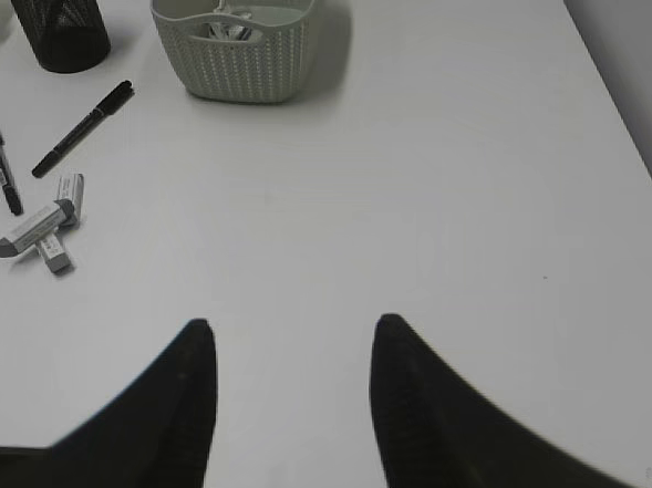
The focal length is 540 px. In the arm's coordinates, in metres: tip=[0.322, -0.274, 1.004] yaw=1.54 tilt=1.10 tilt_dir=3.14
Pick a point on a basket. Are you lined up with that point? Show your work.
Basket: at (264, 69)
Where the gripper would land, going straight down: below the image
Offset right in the image ≈ -0.031 m
Offset up in the image ≈ 0.374 m
Image right, in the arm's axes = (cos(yaw), sin(yaw)) = (cos(1.54), sin(1.54)) = (0.031, 1.000)
Image up, in the arm's axes = (-sin(yaw), cos(yaw)) = (-1.000, 0.031)
Move = offset right * image right + offset up * image up = -0.031 * (0.031, 1.000) + 0.374 * (-1.000, 0.031) = (-0.375, -0.019) m
Target = tip + move = (0.322, -0.274) + (-0.375, -0.019) = (-0.053, -0.293) m
Length of the move = sqrt((-0.375)^2 + (-0.019)^2) = 0.375 m
Lined up (within 0.02 m)? 0.375 >= 0.02, so no
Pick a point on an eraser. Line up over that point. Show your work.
Eraser: at (50, 248)
Where the gripper would land, going straight down: below the image
Offset right in the image ≈ -0.195 m
Offset up in the image ≈ 0.208 m
Image right, in the arm's axes = (cos(yaw), sin(yaw)) = (cos(1.54), sin(1.54)) = (0.031, 1.000)
Image up, in the arm's axes = (-sin(yaw), cos(yaw)) = (-1.000, 0.031)
Move = offset right * image right + offset up * image up = -0.195 * (0.031, 1.000) + 0.208 * (-1.000, 0.031) = (-0.214, -0.189) m
Target = tip + move = (0.322, -0.274) + (-0.214, -0.189) = (0.108, -0.463) m
Length of the move = sqrt((-0.214)^2 + (-0.189)^2) = 0.286 m
Lined up already (within 0.02 m)? 0.286 >= 0.02, so no
